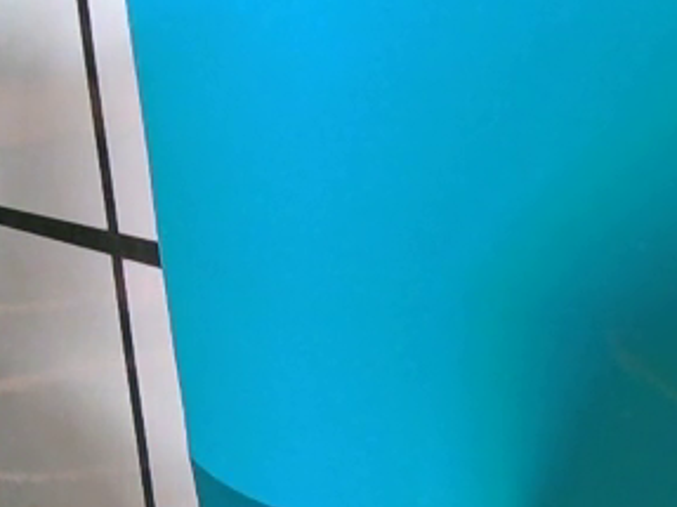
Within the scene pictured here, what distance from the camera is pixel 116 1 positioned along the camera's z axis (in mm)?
140

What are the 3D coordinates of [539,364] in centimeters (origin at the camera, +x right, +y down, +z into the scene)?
(1.8, 1.0, 8.4)

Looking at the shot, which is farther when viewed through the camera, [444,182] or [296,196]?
[296,196]

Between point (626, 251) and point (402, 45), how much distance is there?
32 mm

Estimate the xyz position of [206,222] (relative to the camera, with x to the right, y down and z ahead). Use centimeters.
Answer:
(-1.7, -0.4, 13.0)

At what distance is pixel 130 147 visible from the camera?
0.475 ft

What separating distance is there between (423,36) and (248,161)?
0.119 feet

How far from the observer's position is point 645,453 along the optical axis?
7.5cm

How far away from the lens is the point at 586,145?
7.5 cm

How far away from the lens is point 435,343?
0.10m

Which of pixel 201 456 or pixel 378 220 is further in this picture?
pixel 201 456

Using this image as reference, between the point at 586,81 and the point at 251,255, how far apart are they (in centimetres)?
5.9

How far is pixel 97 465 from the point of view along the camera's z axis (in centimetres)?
18.2

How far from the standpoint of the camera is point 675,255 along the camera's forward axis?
7.0 centimetres

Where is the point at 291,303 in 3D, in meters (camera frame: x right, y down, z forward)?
(-0.005, 0.006, 0.116)

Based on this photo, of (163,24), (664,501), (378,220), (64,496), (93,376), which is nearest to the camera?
(664,501)

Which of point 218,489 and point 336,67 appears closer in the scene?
point 336,67

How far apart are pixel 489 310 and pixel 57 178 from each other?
0.10 m

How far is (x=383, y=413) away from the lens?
105mm

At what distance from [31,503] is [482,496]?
6.04 inches

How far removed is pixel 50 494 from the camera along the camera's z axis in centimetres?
20.7

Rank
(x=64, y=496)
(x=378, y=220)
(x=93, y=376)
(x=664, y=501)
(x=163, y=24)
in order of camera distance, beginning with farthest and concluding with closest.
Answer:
(x=64, y=496), (x=93, y=376), (x=163, y=24), (x=378, y=220), (x=664, y=501)
